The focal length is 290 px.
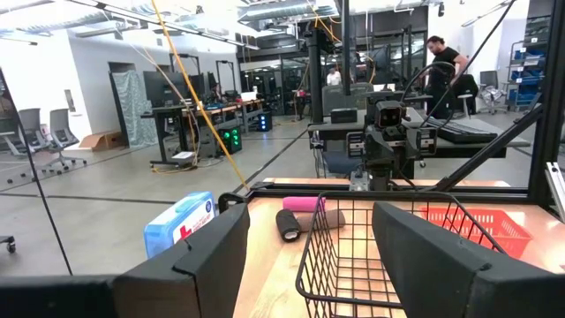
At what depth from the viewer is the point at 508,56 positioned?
5034mm

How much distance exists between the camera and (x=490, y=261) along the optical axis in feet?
0.202

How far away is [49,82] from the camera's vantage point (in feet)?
17.001

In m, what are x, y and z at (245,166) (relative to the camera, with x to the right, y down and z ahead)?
(-0.572, 0.070, 4.195)

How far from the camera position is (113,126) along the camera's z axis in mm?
5973

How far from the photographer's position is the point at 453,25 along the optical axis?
4.927 metres

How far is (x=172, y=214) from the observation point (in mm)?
440

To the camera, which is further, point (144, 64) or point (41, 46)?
point (144, 64)

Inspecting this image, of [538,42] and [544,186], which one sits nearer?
[544,186]

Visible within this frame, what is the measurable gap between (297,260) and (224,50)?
611.6 centimetres

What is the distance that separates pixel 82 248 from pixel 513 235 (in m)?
2.792

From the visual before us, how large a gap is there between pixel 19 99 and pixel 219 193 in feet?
14.278

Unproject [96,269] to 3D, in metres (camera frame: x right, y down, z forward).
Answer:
(-1.334, 0.766, 2.004)

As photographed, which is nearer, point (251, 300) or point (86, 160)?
point (251, 300)

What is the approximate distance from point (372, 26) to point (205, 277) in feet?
19.044

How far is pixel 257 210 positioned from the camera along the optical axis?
2.519 ft

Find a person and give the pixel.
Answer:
(439, 55)

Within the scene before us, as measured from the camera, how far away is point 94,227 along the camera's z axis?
2665mm
